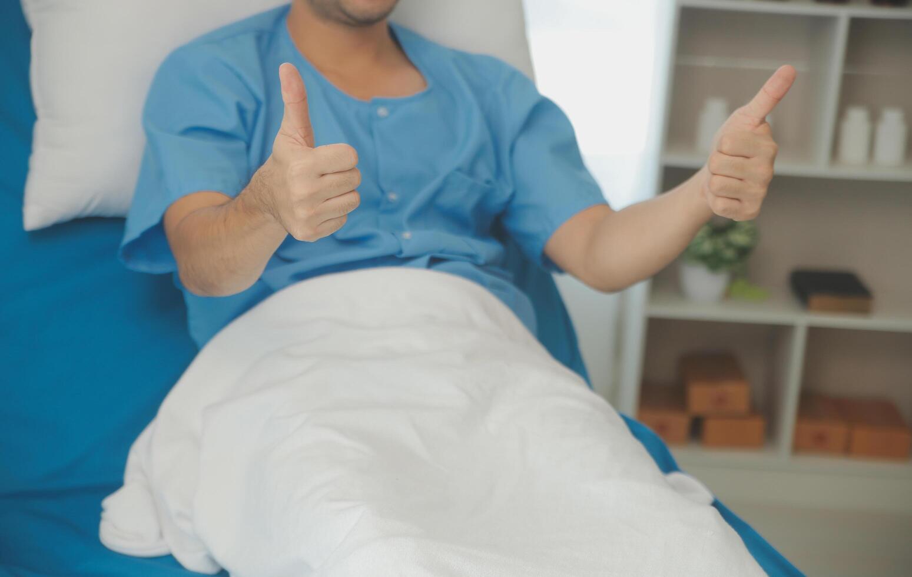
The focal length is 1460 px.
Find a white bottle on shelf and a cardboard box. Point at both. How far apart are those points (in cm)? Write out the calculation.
White bottle on shelf: pixel (855, 136), depth ≈ 269.1 cm
Cardboard box: pixel (714, 385), depth ≈ 282.8 cm
Gap in the image plane ≈ 52.3 cm
Depth gap = 282.8 - 269.1 = 13.7 cm
Total distance = √(gap in the image plane² + depth gap²) = √(52.3² + 13.7²) = 54.1 cm
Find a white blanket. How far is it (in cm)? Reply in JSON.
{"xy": [401, 450], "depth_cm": 168.0}
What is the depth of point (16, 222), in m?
2.025
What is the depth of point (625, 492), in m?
1.644
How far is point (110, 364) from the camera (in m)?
2.022
